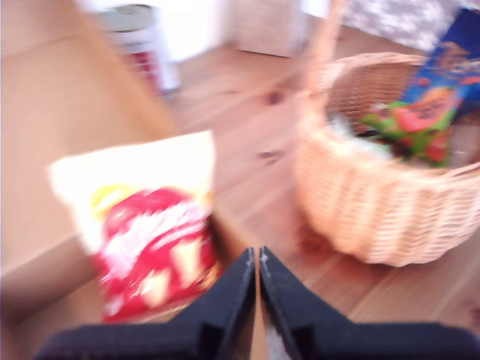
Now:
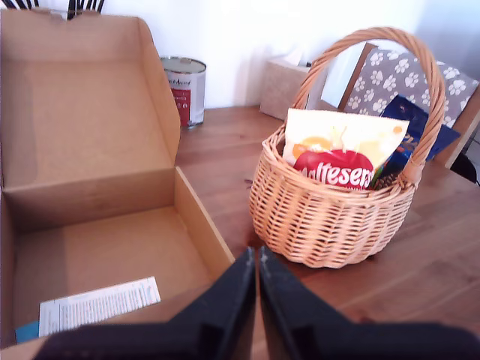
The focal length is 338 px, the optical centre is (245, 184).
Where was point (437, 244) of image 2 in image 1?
out of view
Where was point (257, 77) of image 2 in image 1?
[225, 6]
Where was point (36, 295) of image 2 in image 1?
out of view
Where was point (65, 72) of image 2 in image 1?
out of view
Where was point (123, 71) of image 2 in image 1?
[63, 58]
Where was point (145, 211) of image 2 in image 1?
hidden
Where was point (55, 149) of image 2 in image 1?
[15, 207]
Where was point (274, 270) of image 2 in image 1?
on the gripper
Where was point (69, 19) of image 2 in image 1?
out of view
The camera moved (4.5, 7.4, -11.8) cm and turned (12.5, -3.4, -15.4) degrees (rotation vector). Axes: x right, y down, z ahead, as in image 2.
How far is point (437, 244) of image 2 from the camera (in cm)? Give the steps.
In image 1: out of view, so can't triangulate
Estimated depth ≈ 48.2 cm
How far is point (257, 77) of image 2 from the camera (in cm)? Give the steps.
In image 1: (225, 6)
Lens distortion: small
Corrected for the turn = (225, 6) rotated by (-12.5, 3.4, 15.4) degrees = (280, 94)
Parallax in x = 280 - 257 = 23 px
Pixels from centre = 280 - 245 = 35 px
Depth = (focal length * move right - pixels from centre * move ahead) / parallax = (338 * 4.5 - 35 * (-11.8)) / 23 = (1521 - (-413)) / 23 = 1934 / 23 = 84.1 cm
